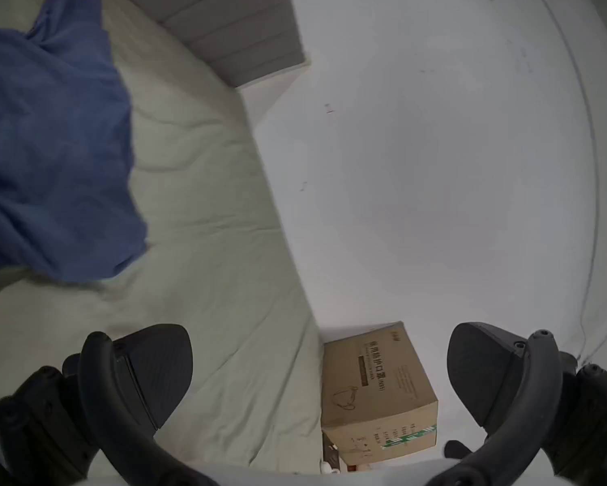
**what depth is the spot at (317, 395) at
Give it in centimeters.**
The camera is 93.2 centimeters from the spot at (317, 395).

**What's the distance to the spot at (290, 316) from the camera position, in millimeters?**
Roughly 966 millimeters.

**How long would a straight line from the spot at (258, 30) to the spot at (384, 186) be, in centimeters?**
~87.1 centimeters

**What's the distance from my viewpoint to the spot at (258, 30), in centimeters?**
Around 53.5 centimeters.

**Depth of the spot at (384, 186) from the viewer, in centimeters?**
About 104.5 centimeters.

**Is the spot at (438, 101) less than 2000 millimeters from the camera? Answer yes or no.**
yes

